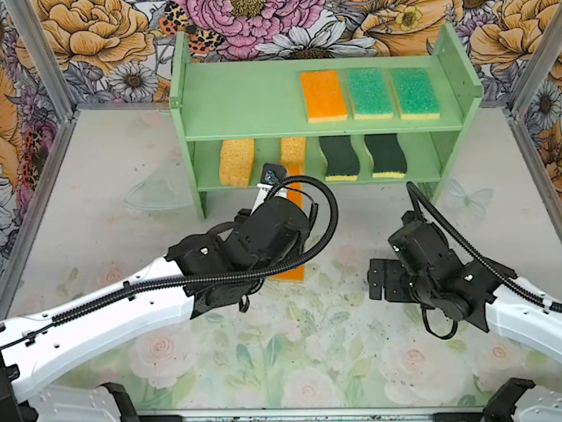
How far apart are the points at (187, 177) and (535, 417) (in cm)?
64.8
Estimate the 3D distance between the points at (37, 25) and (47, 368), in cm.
87.8
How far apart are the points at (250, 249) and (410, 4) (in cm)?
75.2
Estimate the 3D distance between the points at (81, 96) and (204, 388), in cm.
82.3
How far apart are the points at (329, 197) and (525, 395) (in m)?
0.396
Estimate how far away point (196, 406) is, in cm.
78.7
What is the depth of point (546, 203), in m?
1.077
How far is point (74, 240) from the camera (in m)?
0.993
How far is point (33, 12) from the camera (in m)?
1.062
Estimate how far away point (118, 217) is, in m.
1.028
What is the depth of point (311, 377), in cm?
82.0
